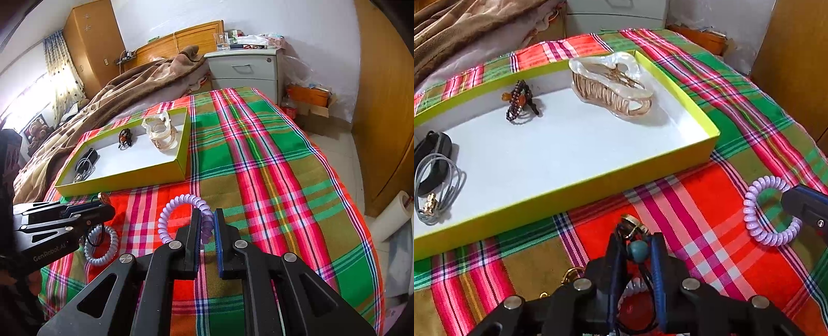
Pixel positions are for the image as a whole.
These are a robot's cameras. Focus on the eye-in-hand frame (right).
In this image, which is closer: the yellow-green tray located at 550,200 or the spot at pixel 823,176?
the yellow-green tray located at 550,200
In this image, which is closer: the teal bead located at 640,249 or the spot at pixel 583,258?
the teal bead located at 640,249
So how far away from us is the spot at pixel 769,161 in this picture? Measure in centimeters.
18.9 cm
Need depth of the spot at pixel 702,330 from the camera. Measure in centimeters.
5.0 cm
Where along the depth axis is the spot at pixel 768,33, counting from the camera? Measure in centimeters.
93.5 cm
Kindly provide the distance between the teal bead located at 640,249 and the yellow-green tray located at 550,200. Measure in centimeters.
5.8 cm
